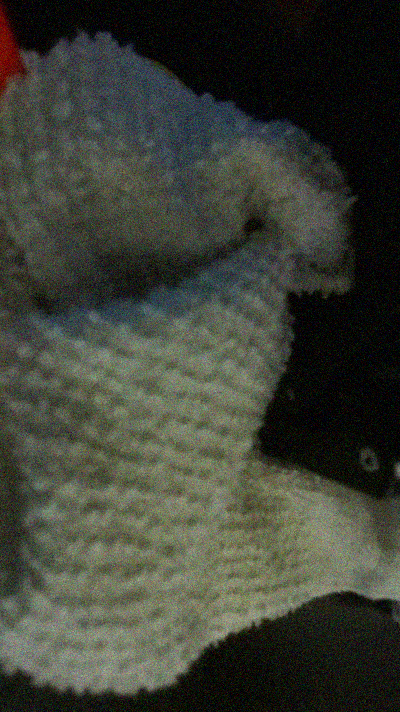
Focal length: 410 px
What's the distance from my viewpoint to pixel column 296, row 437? Around 10.9 centimeters
